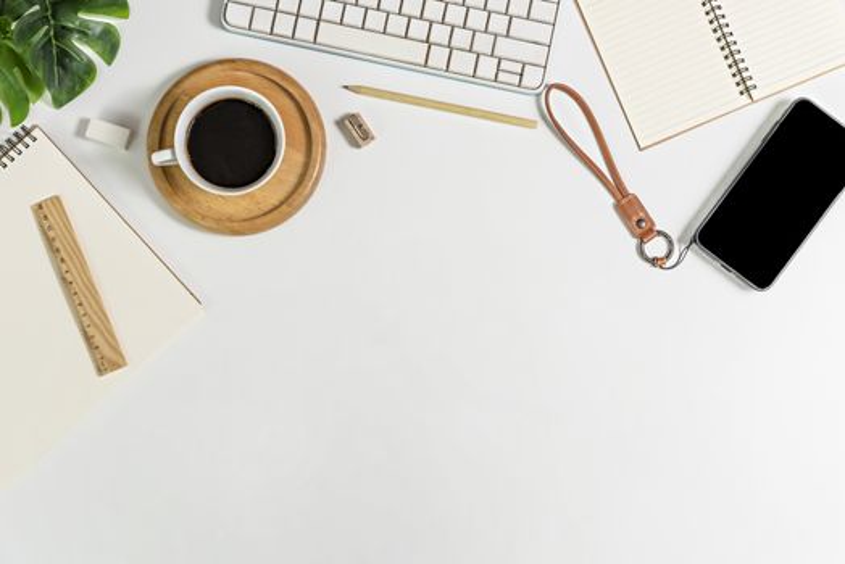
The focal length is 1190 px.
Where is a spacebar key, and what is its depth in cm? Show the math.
Location: (371, 44)
Endpoints: (318, 31), (426, 53)
Apparent size = √((426 - 318)² + (53 - 31)²) = 110 px
Real size ≈ 9.4 cm
Distance from the camera = focal length · real size / apparent size = 1190 · 9.4 / 110 = 101.7 cm
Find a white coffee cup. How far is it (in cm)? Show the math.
Location: (187, 123)
Endpoints: (152, 161), (278, 116)
Apparent size = √((278 - 152)² + (161 - 116)²) = 134 px
Real size ≈ 10.8 cm
Distance from the camera = focal length · real size / apparent size = 1190 · 10.8 / 134 = 95.9 cm
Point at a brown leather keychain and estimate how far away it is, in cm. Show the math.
Location: (615, 184)
Endpoints: (550, 84), (671, 268)
Apparent size = √((671 - 550)² + (268 - 84)²) = 220 px
Real size ≈ 19.2 cm
Distance from the camera = focal length · real size / apparent size = 1190 · 19.2 / 220 = 103.9 cm
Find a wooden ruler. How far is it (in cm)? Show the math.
Location: (79, 286)
Endpoints: (45, 200), (113, 371)
Apparent size = √((113 - 45)² + (371 - 200)²) = 184 px
Real size ≈ 15.6 cm
Distance from the camera = focal length · real size / apparent size = 1190 · 15.6 / 184 = 100.9 cm
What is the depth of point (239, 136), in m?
0.973
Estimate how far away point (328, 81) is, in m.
1.030
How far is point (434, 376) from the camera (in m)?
1.048
